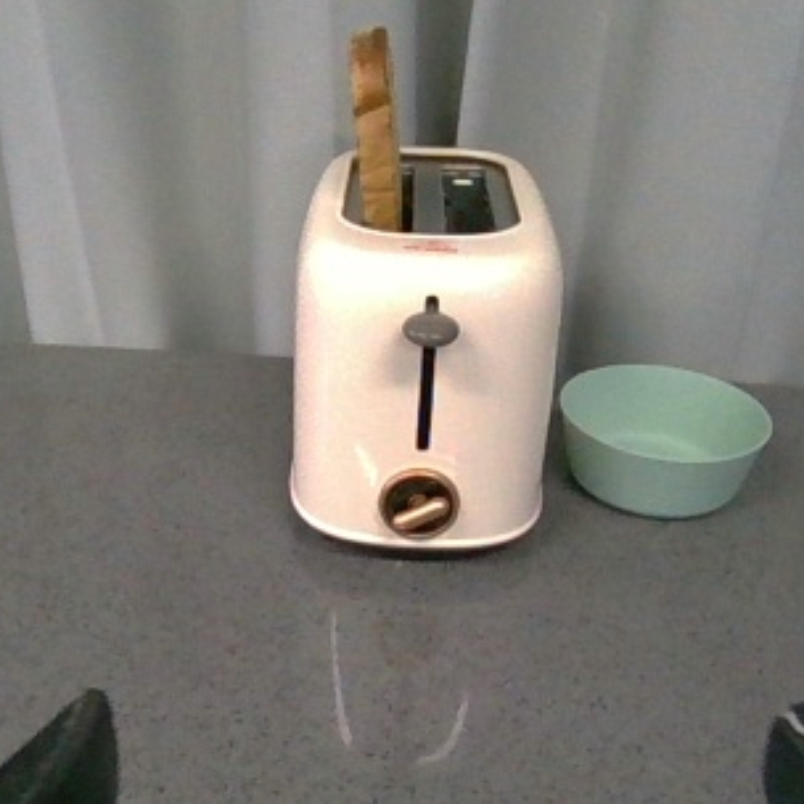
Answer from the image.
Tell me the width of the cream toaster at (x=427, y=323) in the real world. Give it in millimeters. roughly 125 millimeters
